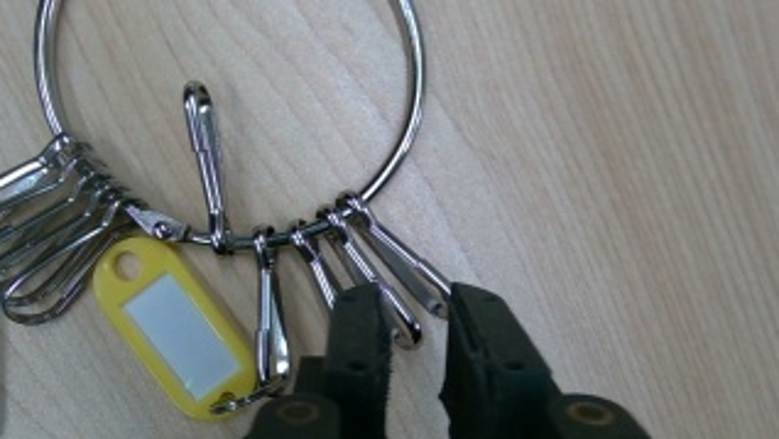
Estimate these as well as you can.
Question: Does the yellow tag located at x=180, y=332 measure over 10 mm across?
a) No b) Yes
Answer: b

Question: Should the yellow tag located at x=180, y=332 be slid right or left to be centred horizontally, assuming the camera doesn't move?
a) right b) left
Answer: a

